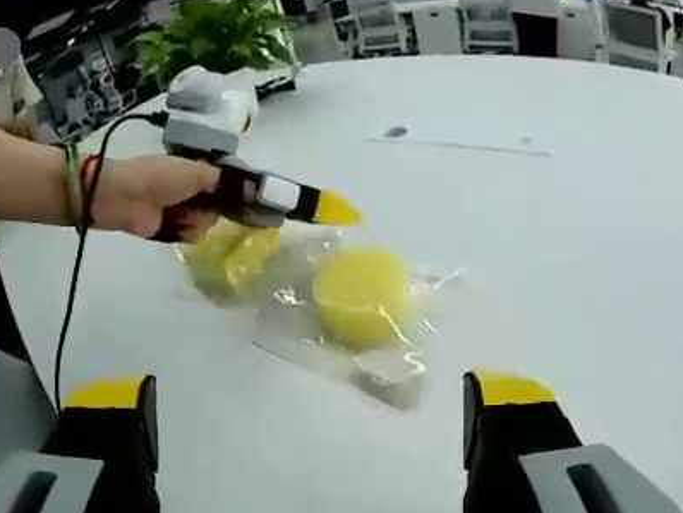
- Which is nearer the right edge of the frame, the rounder deep yellow block at (362, 287) or the green potted plant?
- the rounder deep yellow block
- If a depth map placed the rounder deep yellow block at (362, 287) at the distance where the green potted plant really is, would the mapped distance for the rounder deep yellow block at (362, 287) be too low or too high?
- too high
- A curtain is lowered over the photo from its top edge. Which of the rounder deep yellow block at (362, 287) or the green potted plant gets covered first?
- the green potted plant
- Suppose a haze effect is added that grows stronger toward the bottom of the picture; which of the green potted plant or the rounder deep yellow block at (362, 287) looks hazier?
- the rounder deep yellow block
- The arm sets a ruler down so it separates the green potted plant from the rounder deep yellow block at (362, 287). Which side of the ruler is the rounder deep yellow block at (362, 287) on in the image, right or left?
- right
- If a function returns true when its first argument is farther from the camera, does `check(the green potted plant, the rounder deep yellow block at (362, 287))` return true?
- yes
